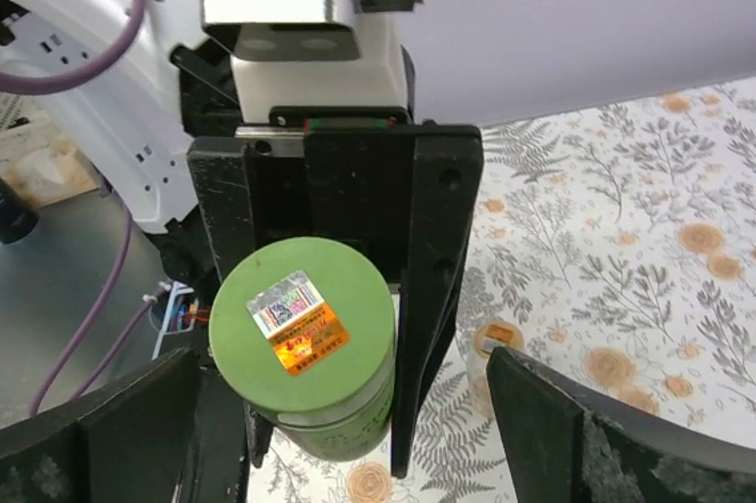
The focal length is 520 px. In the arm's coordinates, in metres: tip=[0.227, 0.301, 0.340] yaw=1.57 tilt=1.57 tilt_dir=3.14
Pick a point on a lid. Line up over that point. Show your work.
Lid: pixel (342, 292)
Going straight down, the gripper lands at: (339, 362)
Gap right in the image: about 0.006 m
Gap up in the image: about 0.007 m
Image right, in the arm's axes = (cos(yaw), sin(yaw)) = (cos(1.57), sin(1.57)) = (0.001, 1.000)
Image up, in the arm's axes = (-sin(yaw), cos(yaw)) = (-1.000, 0.001)
Move = gap right * image right + gap up * image up = 0.006 * (0.001, 1.000) + 0.007 * (-1.000, 0.001) = (-0.007, 0.006) m
New position = tip + move = (0.227, 0.301) + (-0.007, 0.006) = (0.220, 0.307) m
Distance to move = sqrt((-0.007)^2 + 0.006^2) = 0.009 m
Lined up before the move (within 0.02 m)? 0.009 < 0.02, so yes
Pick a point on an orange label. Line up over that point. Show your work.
Orange label: pixel (318, 334)
Going straight down, the gripper lands at: (339, 362)
Gap right in the image: about -0.001 m
Gap up in the image: about -0.004 m
Image right, in the arm's axes = (cos(yaw), sin(yaw)) = (cos(1.57), sin(1.57)) = (0.001, 1.000)
Image up, in the arm's axes = (-sin(yaw), cos(yaw)) = (-1.000, 0.001)
Move = gap right * image right + gap up * image up = -0.001 * (0.001, 1.000) + (-0.004) * (-1.000, 0.001) = (0.004, -0.001) m
New position = tip + move = (0.227, 0.301) + (0.004, -0.001) = (0.231, 0.300) m
Distance to move = sqrt(0.004^2 + (-0.001)^2) = 0.004 m
Lined up before the move (within 0.02 m)? 0.004 < 0.02, so yes
